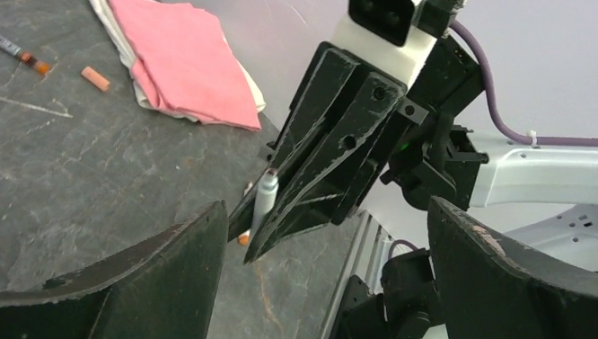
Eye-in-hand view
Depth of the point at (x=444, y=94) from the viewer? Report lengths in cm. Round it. 29
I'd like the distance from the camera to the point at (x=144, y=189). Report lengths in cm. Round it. 43
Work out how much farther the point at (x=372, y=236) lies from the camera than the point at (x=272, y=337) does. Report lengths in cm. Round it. 31
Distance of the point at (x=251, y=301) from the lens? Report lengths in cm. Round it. 44
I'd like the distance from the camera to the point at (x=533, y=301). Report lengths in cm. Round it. 7
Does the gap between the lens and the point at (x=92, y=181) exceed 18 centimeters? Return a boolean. true
